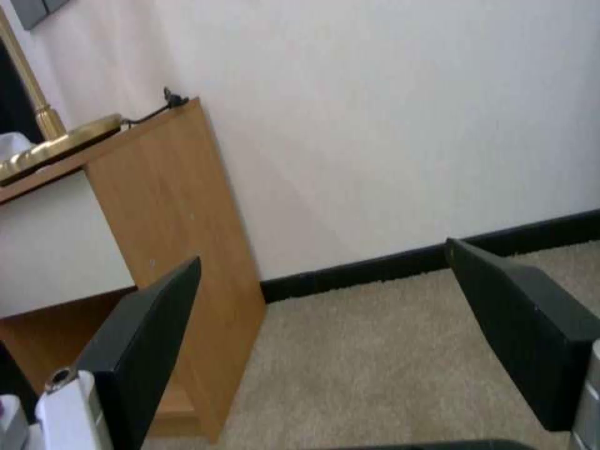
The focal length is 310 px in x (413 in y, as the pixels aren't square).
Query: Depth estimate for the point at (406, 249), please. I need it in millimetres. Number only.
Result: 714
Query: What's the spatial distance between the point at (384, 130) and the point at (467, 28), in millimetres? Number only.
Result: 194
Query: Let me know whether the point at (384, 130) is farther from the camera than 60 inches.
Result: No.
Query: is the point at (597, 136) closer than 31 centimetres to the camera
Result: No.
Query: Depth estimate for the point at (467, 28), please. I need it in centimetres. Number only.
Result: 53.9
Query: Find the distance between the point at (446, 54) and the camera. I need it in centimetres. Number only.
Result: 56.0
